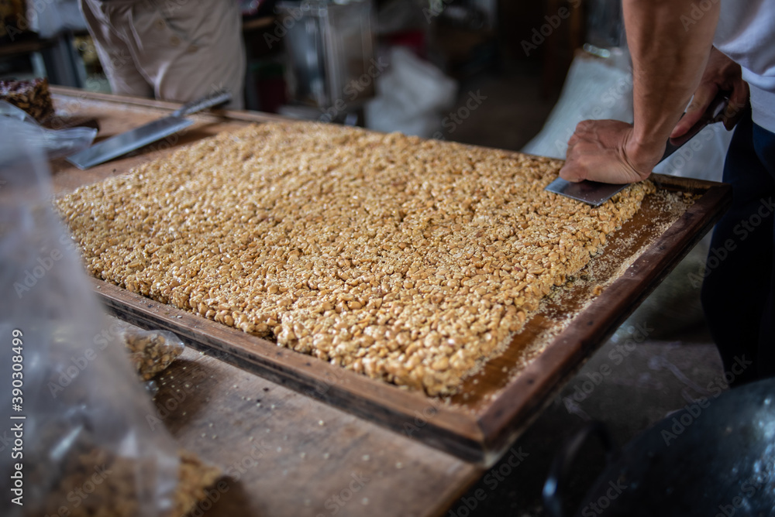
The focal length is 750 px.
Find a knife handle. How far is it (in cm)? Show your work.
Location: (702, 122)
Edge pixels: (659, 160), (729, 94)
Size in pixels = sqrt((729 - 659)**2 + (160 - 94)**2) = 96 px
Real size ~ 12.7 cm
Depth = focal length * real size / size in pixels = 750 * 12.7 / 96 = 99.2 cm
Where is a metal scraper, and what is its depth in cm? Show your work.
Location: (673, 145)
Edge pixels: (568, 196), (728, 102)
Size in pixels = sqrt((728 - 568)**2 + (196 - 102)**2) = 186 px
Real size ~ 23.3 cm
Depth = focal length * real size / size in pixels = 750 * 23.3 / 186 = 94.0 cm
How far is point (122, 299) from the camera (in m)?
0.85
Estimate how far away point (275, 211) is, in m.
1.01
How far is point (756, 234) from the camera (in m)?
1.02
